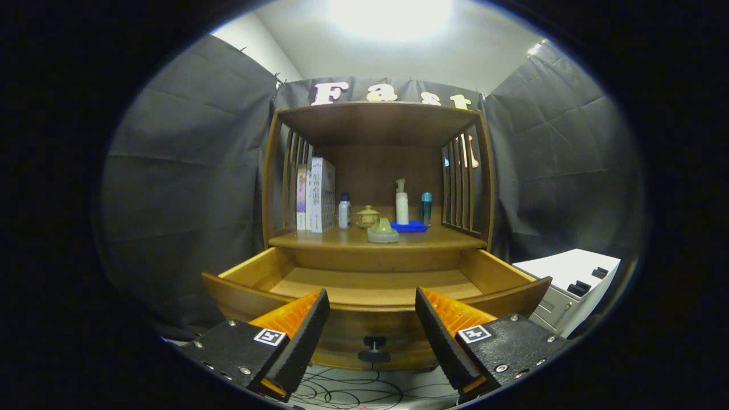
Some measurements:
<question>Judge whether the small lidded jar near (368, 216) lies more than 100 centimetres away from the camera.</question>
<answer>no</answer>
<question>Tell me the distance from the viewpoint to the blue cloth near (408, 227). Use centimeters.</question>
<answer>56.2</answer>
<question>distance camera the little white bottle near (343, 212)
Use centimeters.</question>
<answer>60.5</answer>
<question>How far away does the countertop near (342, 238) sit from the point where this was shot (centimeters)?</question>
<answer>46.7</answer>
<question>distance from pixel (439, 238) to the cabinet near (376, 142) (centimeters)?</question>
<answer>47.0</answer>
